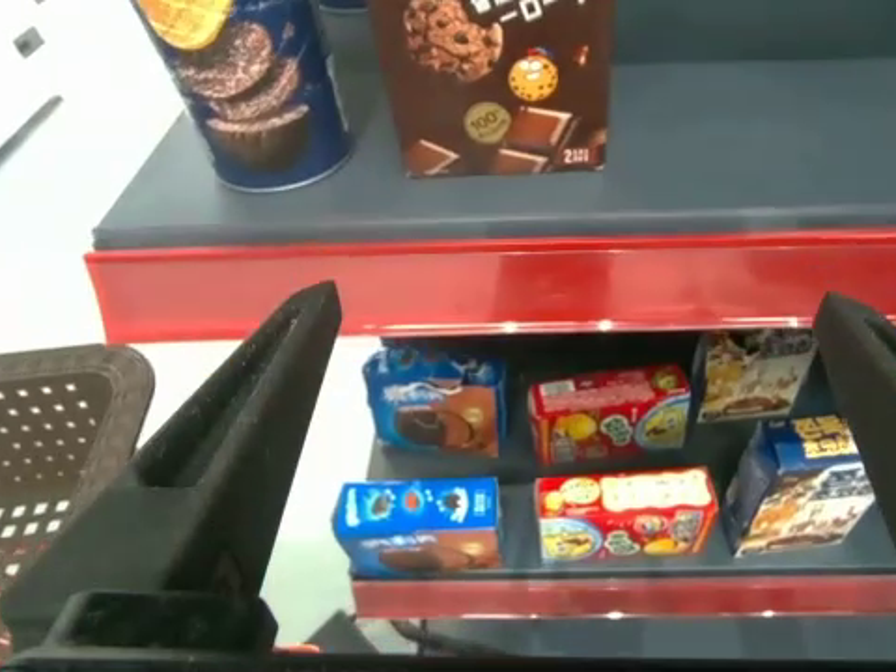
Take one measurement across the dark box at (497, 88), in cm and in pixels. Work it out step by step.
Real size: about 8.2 cm
Opposite edges: (389, 88), (607, 88)
Apparent size = 607 - 389 = 218 px
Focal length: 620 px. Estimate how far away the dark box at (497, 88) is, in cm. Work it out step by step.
Depth = focal length * real size / apparent size = 620 * 8.2 / 218 = 23.3 cm
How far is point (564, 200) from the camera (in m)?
0.249
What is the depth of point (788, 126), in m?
0.300
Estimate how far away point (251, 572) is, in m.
0.088
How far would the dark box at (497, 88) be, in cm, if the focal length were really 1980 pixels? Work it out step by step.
Depth = focal length * real size / apparent size = 1980 * 8.2 / 218 = 74.5 cm
